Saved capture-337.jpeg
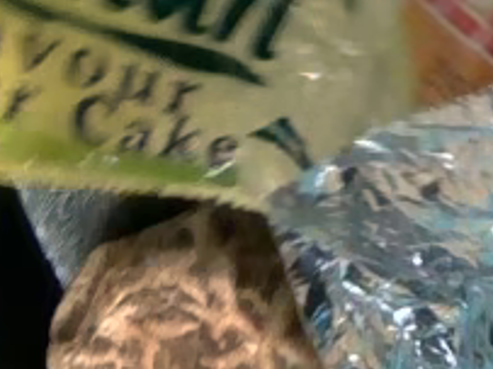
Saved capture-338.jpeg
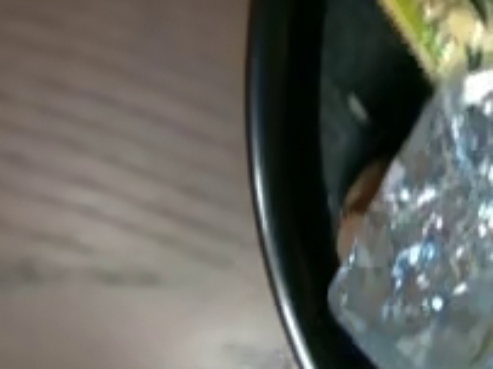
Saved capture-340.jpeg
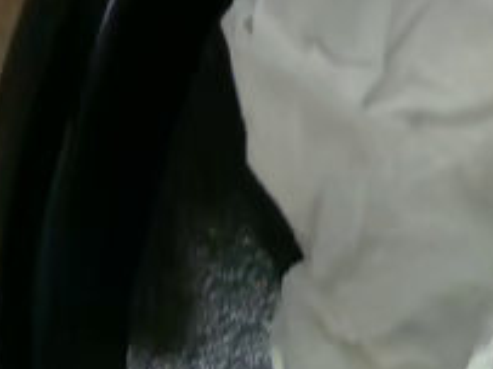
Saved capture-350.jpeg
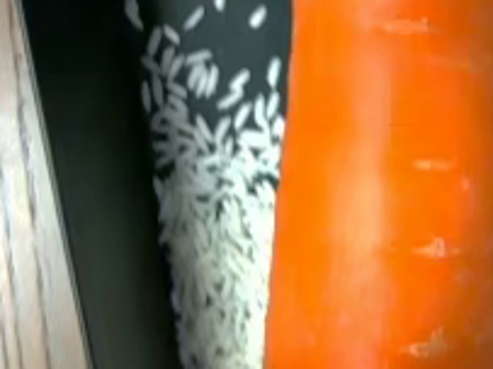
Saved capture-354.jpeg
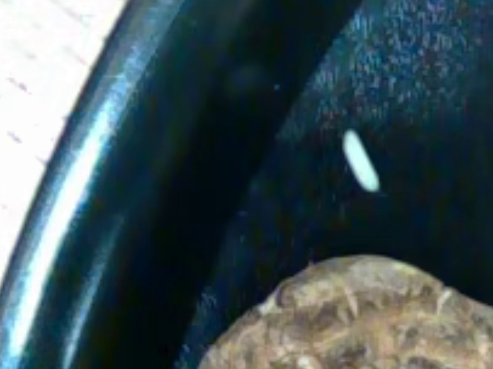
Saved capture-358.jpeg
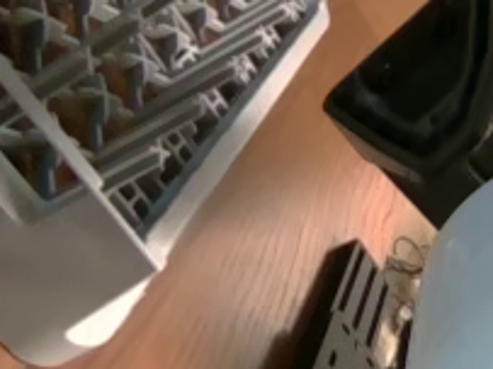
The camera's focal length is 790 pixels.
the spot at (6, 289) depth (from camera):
0.38 m
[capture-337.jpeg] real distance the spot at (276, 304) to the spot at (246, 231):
0.01 m
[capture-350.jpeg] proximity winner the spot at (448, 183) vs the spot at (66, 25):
the spot at (448, 183)
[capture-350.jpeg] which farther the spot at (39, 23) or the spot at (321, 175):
the spot at (39, 23)
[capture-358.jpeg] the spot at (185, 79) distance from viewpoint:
0.56 m
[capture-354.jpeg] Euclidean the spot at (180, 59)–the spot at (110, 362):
0.03 m
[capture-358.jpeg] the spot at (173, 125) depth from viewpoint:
0.52 m
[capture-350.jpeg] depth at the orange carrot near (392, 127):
0.08 m
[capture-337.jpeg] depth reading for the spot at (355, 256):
0.09 m
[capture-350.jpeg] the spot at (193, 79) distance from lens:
0.18 m
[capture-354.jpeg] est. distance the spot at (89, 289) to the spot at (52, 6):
0.03 m
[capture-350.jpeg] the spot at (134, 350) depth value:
0.19 m
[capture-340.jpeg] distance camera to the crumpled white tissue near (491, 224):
0.08 m
